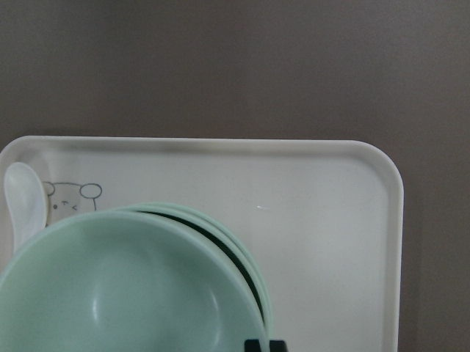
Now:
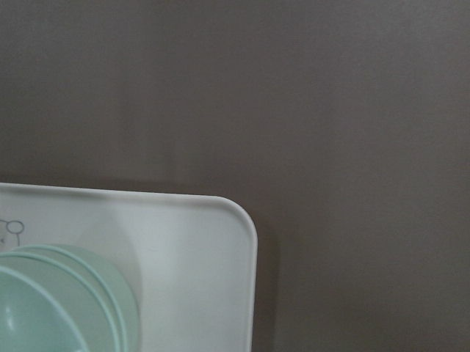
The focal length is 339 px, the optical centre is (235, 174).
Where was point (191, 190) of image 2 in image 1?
[311, 137]
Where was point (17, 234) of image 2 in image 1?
[93, 199]
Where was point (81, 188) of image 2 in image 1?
[176, 140]
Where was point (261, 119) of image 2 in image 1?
[398, 50]
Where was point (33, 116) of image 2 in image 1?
[112, 60]
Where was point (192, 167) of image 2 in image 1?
[313, 110]
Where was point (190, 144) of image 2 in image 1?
[310, 83]
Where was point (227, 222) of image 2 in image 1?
[358, 172]
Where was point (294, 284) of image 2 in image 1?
[443, 241]
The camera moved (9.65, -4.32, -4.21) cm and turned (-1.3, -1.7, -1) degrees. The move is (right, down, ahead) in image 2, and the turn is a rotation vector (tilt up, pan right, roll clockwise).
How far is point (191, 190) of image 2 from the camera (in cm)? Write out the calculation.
Same point in image 1: (311, 137)
Lens distortion: small
Without the rotation = (311, 137) rotated by (1.3, 1.7, 1) degrees = (323, 130)
Disparity in x = 323 - 191 = 132 px
Pixels from centre = 323 - 235 = 88 px
Depth = (focal length * move right - pixels from centre * move ahead) / disparity = (339 * 9.65 - 88 * (-4.21)) / 132 = (3271.35 - (-370.48)) / 132 = 3641.83 / 132 = 27.6 cm
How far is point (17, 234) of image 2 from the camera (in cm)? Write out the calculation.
Same point in image 1: (93, 199)
Lens distortion: small
Without the rotation = (93, 199) rotated by (1.3, 1.7, 1) degrees = (105, 189)
Disparity in x = 105 - 17 = 88 px
Pixels from centre = 105 - 235 = -130 px
Depth = (focal length * move right - pixels from centre * move ahead) / disparity = (339 * 9.65 - (-130) * (-4.21)) / 88 = (3271.35 - 547.3) / 88 = 2724.05 / 88 = 31.0 cm
